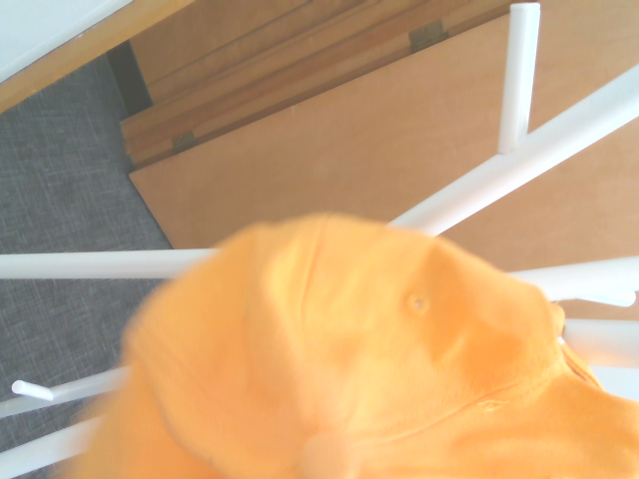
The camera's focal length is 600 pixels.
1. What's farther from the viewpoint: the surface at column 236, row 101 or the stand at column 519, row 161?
That's the surface at column 236, row 101.
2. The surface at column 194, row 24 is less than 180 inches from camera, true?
Yes.
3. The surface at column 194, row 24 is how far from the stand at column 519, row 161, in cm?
Estimated: 175.7 centimetres.
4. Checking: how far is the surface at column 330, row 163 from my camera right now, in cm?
Around 175.6 centimetres.
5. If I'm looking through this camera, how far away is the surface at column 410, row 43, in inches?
Maybe 61.2 inches.
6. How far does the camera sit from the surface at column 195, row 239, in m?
The camera is 2.044 metres from the surface at column 195, row 239.
